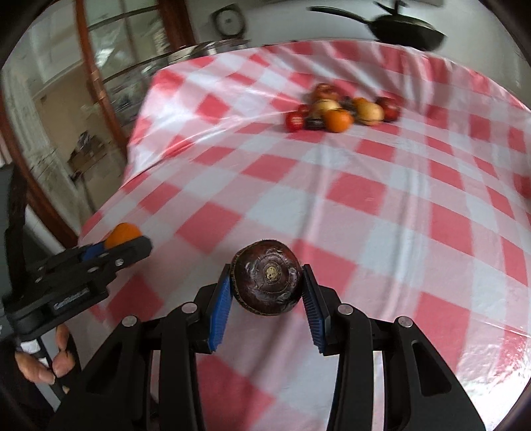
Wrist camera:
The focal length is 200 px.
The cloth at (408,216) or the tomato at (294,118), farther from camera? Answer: tomato
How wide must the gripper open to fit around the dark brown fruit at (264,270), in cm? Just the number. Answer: 3.8
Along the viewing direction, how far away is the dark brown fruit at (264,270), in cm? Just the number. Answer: 10.6
